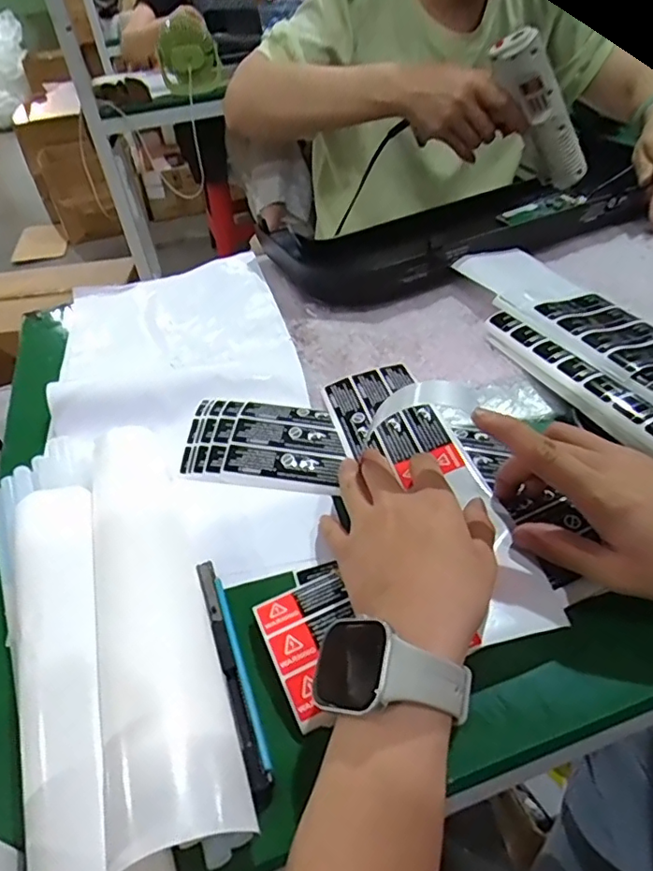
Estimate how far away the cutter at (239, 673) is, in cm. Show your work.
Edges: (207, 561), (269, 805)
Actual span parallel to the image plane ~ 13.9 cm
Span in the image = sqrt((269 - 207)**2 + (805 - 561)**2) = 252 px
Focal length ~ 560 px
Distance from the camera = focal length * actual span / span in the image = 560 * 13.9 / 252 = 30.9 cm
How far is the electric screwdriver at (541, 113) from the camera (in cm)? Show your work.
Edges: (510, 34), (566, 190)
Actual span parallel to the image plane ~ 17.8 cm
Span in the image = sqrt((566 - 510)**2 + (190 - 34)**2) = 166 px
Distance from the camera = focal length * actual span / span in the image = 560 * 17.8 / 166 = 60.0 cm
